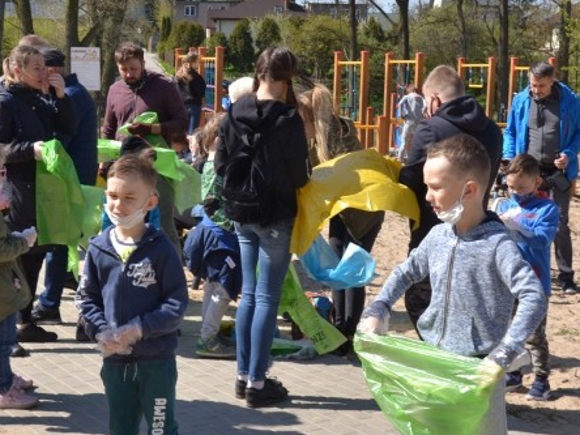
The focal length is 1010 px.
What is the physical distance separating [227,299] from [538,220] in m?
2.27

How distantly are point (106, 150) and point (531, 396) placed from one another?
4039 millimetres

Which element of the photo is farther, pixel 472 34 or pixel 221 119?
pixel 472 34

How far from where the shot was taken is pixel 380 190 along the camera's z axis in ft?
22.0

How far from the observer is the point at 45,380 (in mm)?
6361

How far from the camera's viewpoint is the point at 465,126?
5973mm

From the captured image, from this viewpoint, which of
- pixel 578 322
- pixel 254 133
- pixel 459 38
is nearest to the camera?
pixel 254 133

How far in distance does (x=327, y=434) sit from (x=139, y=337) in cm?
198

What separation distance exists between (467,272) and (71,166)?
385 centimetres

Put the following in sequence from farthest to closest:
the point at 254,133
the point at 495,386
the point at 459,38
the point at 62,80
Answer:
the point at 459,38
the point at 62,80
the point at 254,133
the point at 495,386

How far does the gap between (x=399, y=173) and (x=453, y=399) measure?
3617 millimetres

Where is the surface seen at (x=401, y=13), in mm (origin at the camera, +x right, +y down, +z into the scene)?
(4060, -7406, 36890)

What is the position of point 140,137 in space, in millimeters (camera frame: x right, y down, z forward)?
(-1174, -625, 7912)

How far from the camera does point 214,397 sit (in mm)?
6174

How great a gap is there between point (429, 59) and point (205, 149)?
43710 millimetres

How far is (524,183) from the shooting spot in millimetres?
6719

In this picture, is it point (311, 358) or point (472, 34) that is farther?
point (472, 34)

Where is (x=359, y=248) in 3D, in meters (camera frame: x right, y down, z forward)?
(0.50, 0.23, 7.26)

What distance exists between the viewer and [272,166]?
5730 millimetres

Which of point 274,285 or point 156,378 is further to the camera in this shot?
point 274,285

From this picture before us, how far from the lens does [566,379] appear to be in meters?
7.00

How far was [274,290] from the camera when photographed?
19.3ft

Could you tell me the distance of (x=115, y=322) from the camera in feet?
13.4
